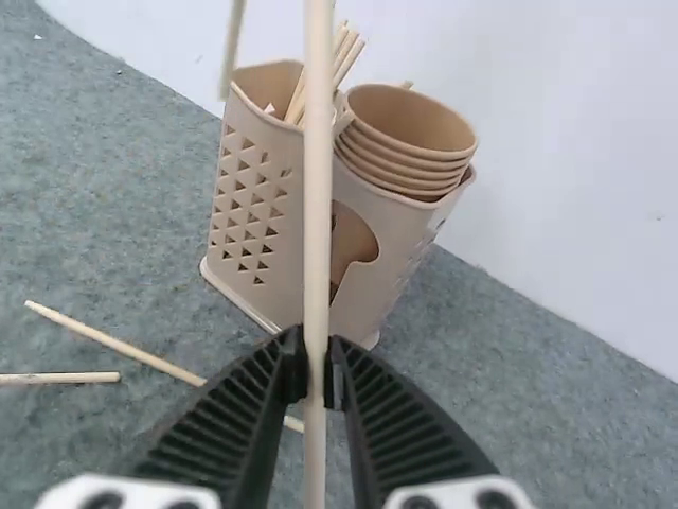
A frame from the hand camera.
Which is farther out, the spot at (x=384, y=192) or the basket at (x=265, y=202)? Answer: the basket at (x=265, y=202)
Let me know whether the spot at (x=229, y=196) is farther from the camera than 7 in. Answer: yes
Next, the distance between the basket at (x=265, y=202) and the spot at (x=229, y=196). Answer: 3.1 cm
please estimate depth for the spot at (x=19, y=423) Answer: 25.5 cm
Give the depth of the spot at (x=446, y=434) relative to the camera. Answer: 9.0 cm
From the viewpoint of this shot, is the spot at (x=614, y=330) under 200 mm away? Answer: no
